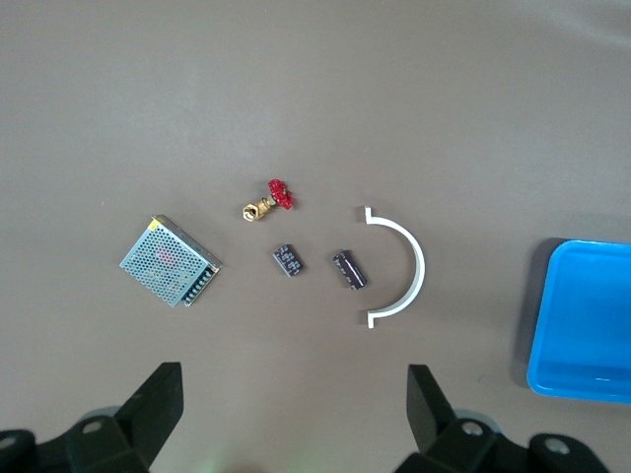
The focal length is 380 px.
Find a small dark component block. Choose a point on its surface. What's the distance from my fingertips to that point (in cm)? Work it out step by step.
Where the fingertips would meet: pixel (294, 384), depth ≈ 16.4 cm
Small dark component block: pixel (342, 260), depth ≈ 60.5 cm
Forward = object depth − fingertip depth = 60.5 − 16.4 = 44.1 cm
Right of the fingertips ≈ 4.8 cm
Down from the fingertips ≈ -3.1 cm
Straight-line distance = √(forward² + right² + down²) = √(44.1² + 4.8² + (-3.1)²) = 44.5 cm
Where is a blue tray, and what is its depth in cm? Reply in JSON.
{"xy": [582, 345], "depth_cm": 64.4}
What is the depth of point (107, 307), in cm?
65.5
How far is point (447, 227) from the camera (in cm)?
61.8
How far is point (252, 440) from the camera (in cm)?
69.2
